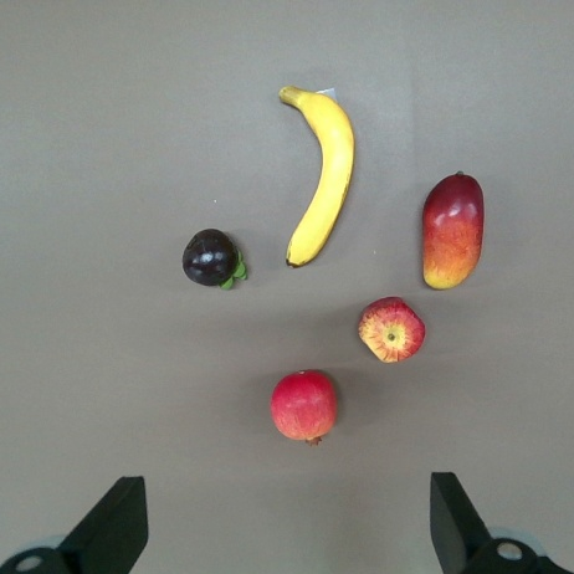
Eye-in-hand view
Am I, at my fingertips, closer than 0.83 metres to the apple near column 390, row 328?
Yes.
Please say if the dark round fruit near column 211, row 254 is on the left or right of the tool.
Left!
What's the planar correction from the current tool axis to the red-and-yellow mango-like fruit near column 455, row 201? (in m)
Roughly 0.143 metres to the right and 0.135 metres up.
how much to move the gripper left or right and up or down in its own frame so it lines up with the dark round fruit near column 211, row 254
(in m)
The alignment correction needed for the dark round fruit near column 211, row 254 in the end effector's frame is 0.107 metres to the left and 0.084 metres up.
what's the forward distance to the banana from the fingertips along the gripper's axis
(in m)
Approx. 0.351 metres.
